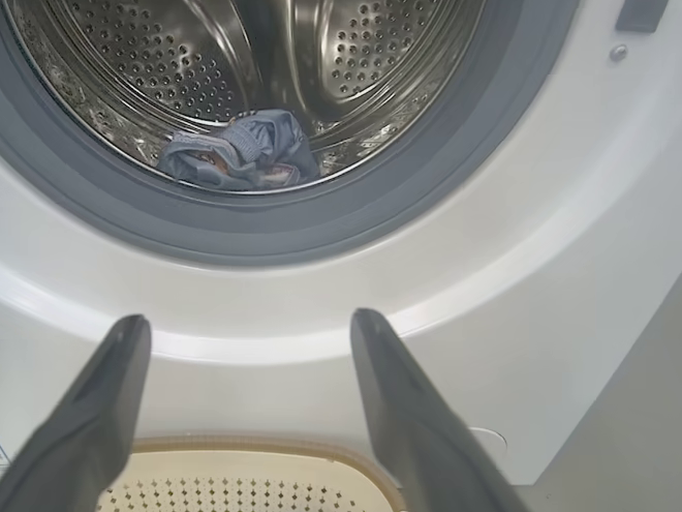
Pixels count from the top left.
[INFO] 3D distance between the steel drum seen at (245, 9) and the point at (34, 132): 33 centimeters
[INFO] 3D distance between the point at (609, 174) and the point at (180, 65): 44 centimeters
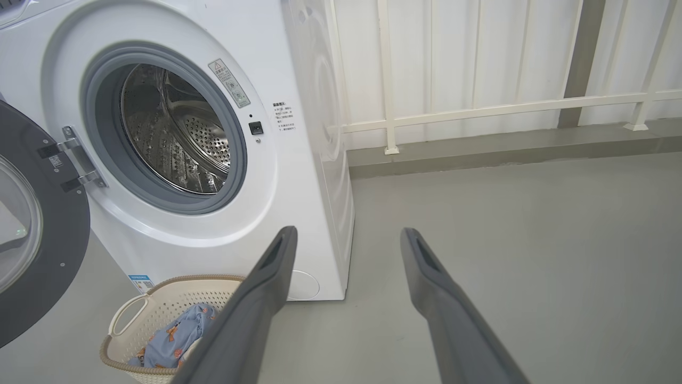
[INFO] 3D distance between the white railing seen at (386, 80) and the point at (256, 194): 88 centimeters
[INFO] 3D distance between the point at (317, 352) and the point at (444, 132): 118 centimeters
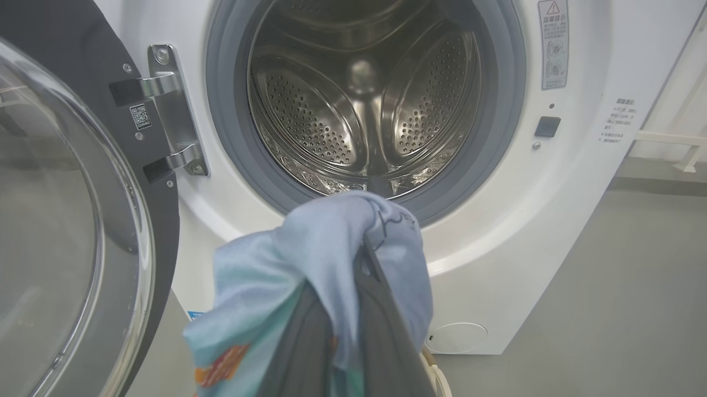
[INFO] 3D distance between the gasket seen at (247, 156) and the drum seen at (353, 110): 34 centimeters
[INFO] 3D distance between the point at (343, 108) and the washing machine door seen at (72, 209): 49 centimeters
